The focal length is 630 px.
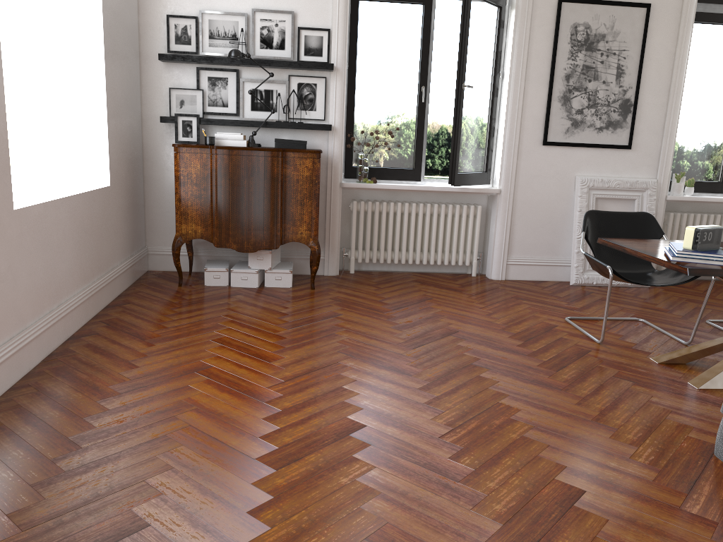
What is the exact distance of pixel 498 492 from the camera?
2432 millimetres

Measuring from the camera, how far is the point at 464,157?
5857 mm

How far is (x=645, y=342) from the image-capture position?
444 cm

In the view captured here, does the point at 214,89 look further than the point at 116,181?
Yes

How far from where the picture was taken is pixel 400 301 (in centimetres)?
525

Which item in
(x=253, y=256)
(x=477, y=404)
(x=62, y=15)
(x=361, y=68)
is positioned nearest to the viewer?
(x=477, y=404)

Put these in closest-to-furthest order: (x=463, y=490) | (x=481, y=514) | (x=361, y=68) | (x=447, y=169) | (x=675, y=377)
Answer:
(x=481, y=514) < (x=463, y=490) < (x=675, y=377) < (x=361, y=68) < (x=447, y=169)

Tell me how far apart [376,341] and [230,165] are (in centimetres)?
204

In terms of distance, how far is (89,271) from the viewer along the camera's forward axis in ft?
14.3

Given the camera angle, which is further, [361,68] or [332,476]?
[361,68]

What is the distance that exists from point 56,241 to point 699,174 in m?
6.09

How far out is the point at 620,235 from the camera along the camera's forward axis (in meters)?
4.74

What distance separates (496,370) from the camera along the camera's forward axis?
3.74 metres

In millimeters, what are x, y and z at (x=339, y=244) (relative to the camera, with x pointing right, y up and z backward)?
(-210, 392, -6113)

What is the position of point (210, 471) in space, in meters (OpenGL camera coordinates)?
(-0.60, -0.74, -2.49)

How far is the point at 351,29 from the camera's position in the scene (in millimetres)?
5883

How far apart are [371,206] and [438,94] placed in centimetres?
370

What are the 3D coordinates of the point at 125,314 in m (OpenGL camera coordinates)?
(-1.71, -0.22, -4.53)

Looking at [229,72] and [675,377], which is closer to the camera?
[675,377]

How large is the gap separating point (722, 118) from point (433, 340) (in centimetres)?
439

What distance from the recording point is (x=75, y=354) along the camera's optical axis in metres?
3.69

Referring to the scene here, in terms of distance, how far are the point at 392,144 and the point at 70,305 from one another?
3.45 metres

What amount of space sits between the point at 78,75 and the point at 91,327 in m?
1.89
